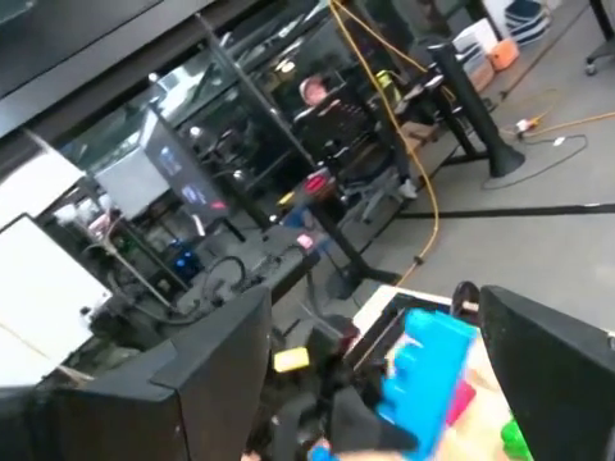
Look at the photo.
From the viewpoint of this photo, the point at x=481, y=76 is 186 in away.
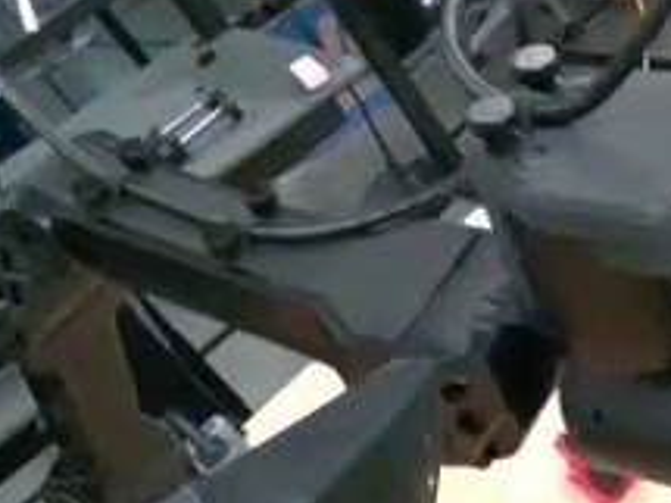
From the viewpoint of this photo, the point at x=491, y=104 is 11 in away.
